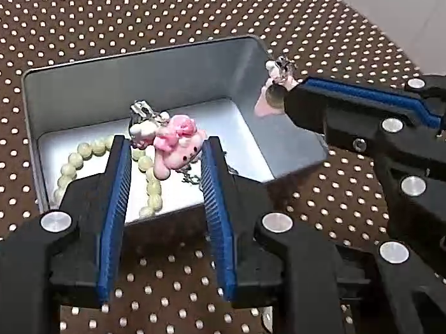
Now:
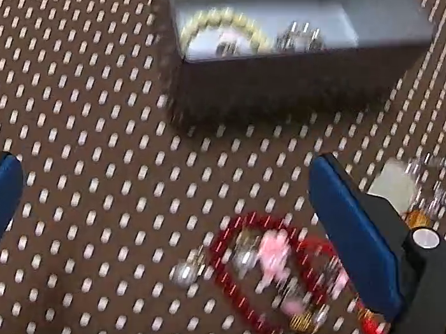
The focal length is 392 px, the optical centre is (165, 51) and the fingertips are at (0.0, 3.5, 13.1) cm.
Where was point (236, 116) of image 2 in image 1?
[129, 252]
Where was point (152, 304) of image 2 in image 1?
out of view
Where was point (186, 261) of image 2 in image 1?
out of view
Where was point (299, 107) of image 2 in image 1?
[192, 234]
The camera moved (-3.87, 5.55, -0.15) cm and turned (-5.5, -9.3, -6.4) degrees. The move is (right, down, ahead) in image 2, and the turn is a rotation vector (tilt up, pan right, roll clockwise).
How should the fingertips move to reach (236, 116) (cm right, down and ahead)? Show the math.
Same point in image 1: (129, 252)
Lens distortion: too large to triangulate
Depth by eye ~ 20.7 cm
Right of the camera = (x - centre x) * depth / focal length = (236 - 165) * 20.7 / 392 = 3.7 cm
Down from the camera = (y - centre y) * depth / focal length = (116 - 51) * 20.7 / 392 = 3.4 cm
From the fingertips = (right, down, depth) - fingertips = (3.7, 3.4, 20.7) - (0.0, 3.5, 13.1) = (3.7, -0.1, 7.6) cm
Between the fingers? no
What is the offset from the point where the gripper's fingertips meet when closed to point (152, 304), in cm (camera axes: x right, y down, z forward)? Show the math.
Same point in image 1: out of view, so can't triangulate
Depth by eye ~ 15.3 cm
Right of the camera ~ -0.6 cm
Down from the camera ~ 11.7 cm
From the fingertips = (right, down, depth) - fingertips = (-0.6, 11.7, 15.3) - (0.0, 3.5, 13.1) = (-0.6, 8.2, 2.2) cm
Between the fingers? no
